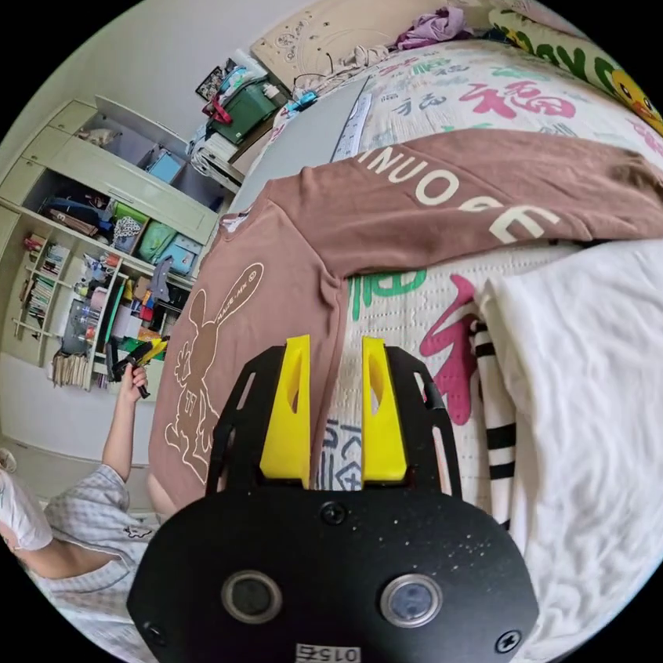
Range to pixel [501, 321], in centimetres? 15.1 cm.
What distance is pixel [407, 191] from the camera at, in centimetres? 27.2 cm.
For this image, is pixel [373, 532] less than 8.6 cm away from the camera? Yes.
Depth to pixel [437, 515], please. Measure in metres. 0.040 m.
